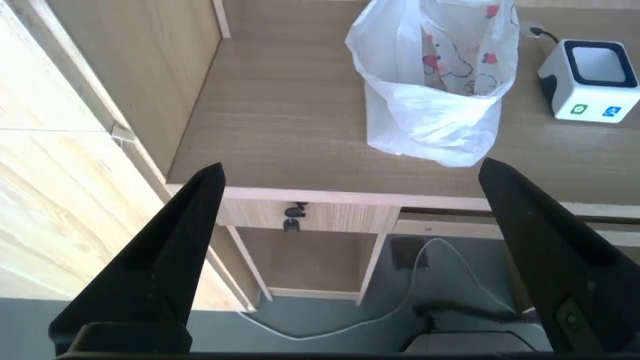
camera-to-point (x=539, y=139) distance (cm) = 45.5
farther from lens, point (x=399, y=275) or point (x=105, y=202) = point (x=399, y=275)
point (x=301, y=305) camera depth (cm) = 98.9
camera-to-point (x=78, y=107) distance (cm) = 29.6
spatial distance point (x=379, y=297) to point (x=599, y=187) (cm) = 69.3
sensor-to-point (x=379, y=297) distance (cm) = 99.9
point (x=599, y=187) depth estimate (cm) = 41.0
